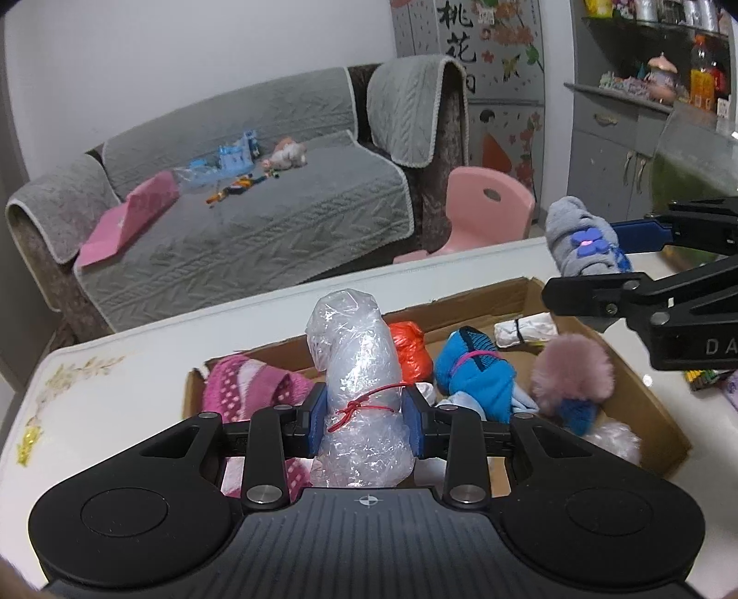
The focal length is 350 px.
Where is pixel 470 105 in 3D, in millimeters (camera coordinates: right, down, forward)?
(377, -776, 1068)

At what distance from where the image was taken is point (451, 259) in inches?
17.21

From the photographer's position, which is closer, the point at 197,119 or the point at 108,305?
the point at 108,305

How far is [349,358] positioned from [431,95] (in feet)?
3.132

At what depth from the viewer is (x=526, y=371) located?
0.281m

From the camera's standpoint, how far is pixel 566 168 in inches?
45.75

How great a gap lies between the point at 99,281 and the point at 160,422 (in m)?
0.933

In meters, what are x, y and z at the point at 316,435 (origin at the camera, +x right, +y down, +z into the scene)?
(-0.017, 0.040, 0.110)

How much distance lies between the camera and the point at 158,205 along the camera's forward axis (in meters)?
0.968

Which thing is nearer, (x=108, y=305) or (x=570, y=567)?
(x=570, y=567)

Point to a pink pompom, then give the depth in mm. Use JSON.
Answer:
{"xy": [572, 373], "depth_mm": 215}

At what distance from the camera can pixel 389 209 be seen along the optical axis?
3.347 ft

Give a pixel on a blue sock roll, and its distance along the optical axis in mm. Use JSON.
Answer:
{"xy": [475, 369], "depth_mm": 236}

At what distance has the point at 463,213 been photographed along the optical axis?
81.4 centimetres

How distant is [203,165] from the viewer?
1.194 metres

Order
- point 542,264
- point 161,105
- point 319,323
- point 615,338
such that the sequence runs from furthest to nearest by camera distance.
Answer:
point 161,105, point 542,264, point 615,338, point 319,323

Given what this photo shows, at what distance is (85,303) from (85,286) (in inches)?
4.07

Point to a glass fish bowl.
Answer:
(692, 157)

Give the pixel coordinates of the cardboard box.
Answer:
(664, 415)

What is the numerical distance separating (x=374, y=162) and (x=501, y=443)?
3.614 ft

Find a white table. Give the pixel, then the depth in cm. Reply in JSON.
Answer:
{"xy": [102, 396], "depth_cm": 31.2}

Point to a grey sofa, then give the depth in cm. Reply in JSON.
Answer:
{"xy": [258, 217], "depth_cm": 93.6}

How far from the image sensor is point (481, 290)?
12.27 inches
